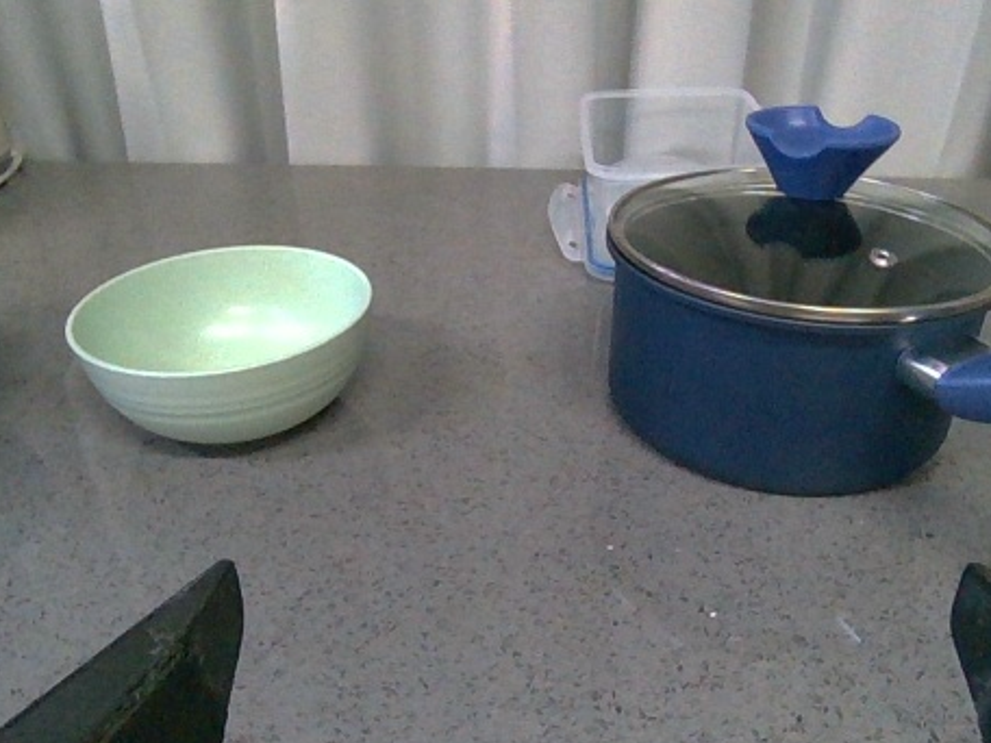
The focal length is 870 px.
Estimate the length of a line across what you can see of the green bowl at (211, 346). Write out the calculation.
True span ≈ 12.5 cm
Edges: (70, 344), (364, 344)
Span in pixels = 364 - 70 = 294 px
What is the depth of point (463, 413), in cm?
42.0
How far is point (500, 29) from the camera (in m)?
0.717
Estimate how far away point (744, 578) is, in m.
0.322
